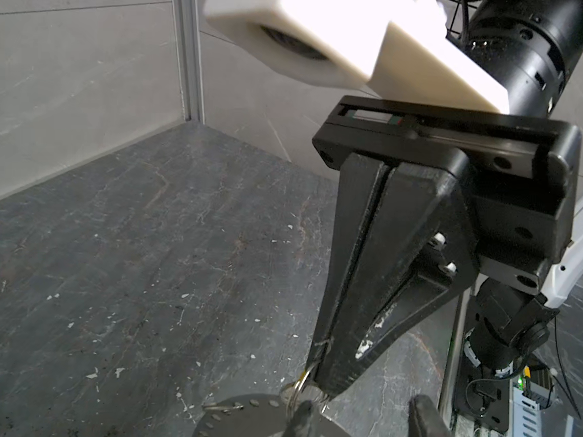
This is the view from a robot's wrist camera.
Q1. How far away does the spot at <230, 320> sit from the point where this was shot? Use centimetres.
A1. 48.9 cm

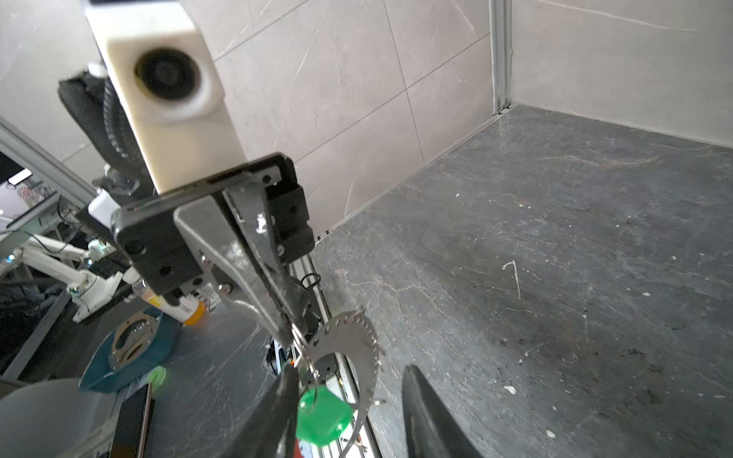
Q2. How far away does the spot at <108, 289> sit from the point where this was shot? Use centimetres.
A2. 100.0 cm

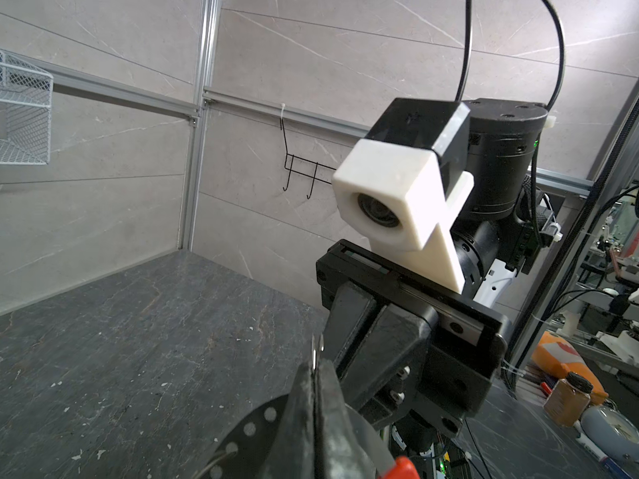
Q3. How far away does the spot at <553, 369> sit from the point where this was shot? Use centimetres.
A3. 72.1 cm

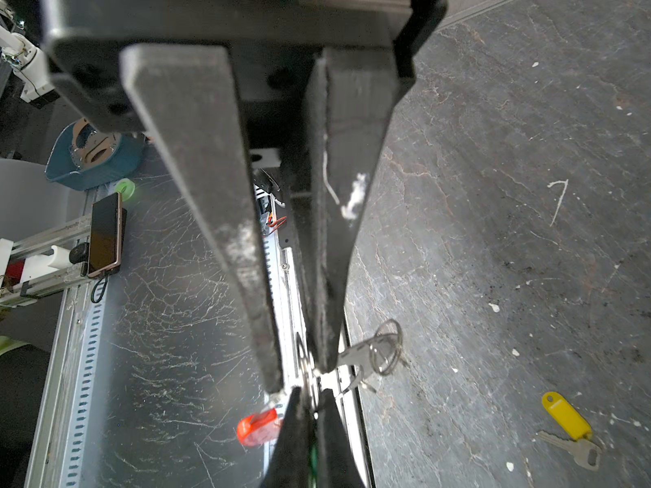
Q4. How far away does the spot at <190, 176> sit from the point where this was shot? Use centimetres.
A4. 5.8 cm

